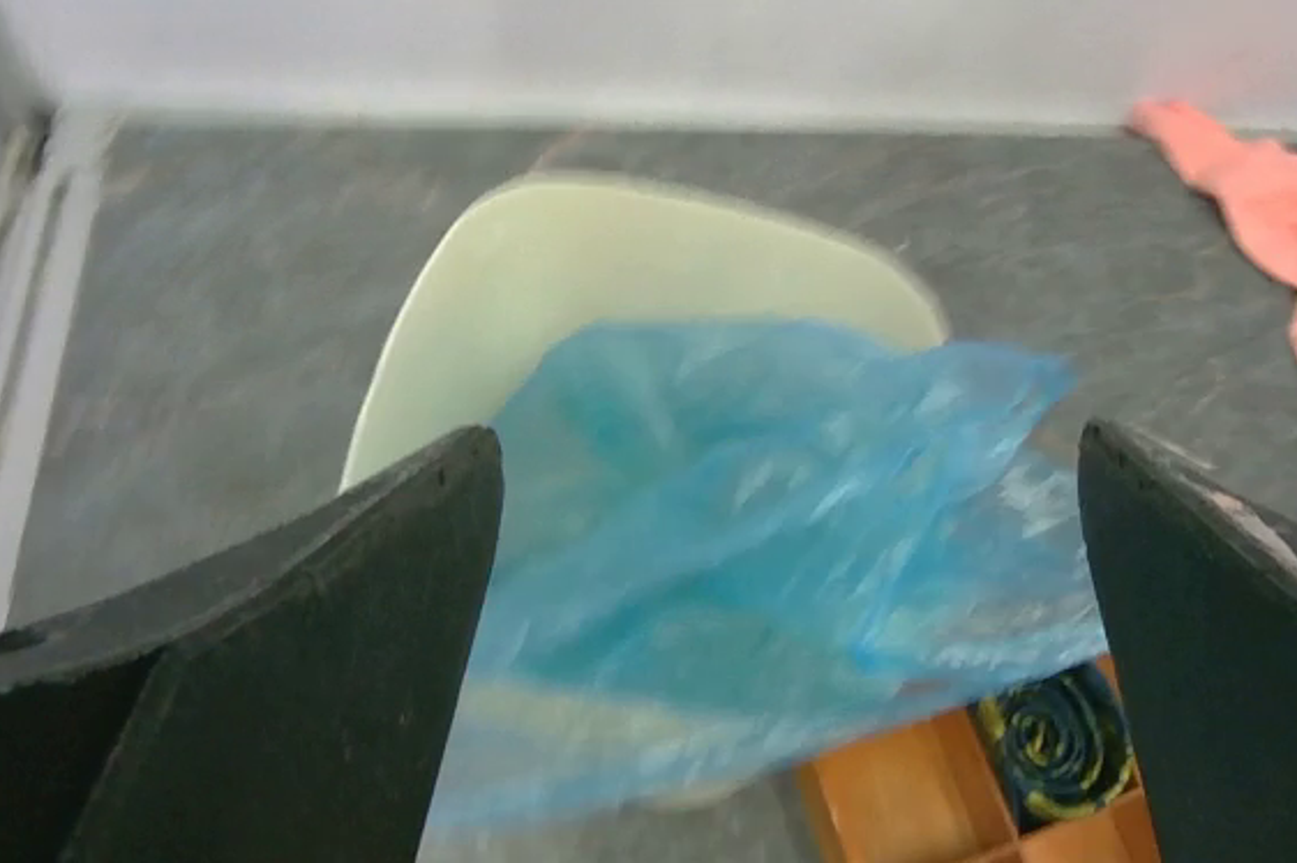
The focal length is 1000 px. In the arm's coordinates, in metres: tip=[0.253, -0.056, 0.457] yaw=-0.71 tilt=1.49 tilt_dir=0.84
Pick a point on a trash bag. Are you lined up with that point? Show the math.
Trash bag: pixel (792, 573)
Where the gripper would land if lowered vertically: (657, 716)
Gap right in the picture ≈ 0.043 m
Gap up in the picture ≈ 0.049 m
Picture right, in the arm's axes = (cos(yaw), sin(yaw)) = (cos(-0.71), sin(-0.71)) = (0.758, -0.652)
Picture up, in the arm's axes = (-sin(yaw), cos(yaw)) = (0.652, 0.758)
Move = gap right × picture right + gap up × picture up = 0.043 × (0.758, -0.652) + 0.049 × (0.652, 0.758) = (0.065, 0.009) m
Goal = tip + move = (0.253, -0.056) + (0.065, 0.009) = (0.318, -0.047) m
Distance to move = √(0.065² + 0.009²) = 0.066 m
Lined up (within 0.02 m)? 0.066 ≥ 0.02, so no
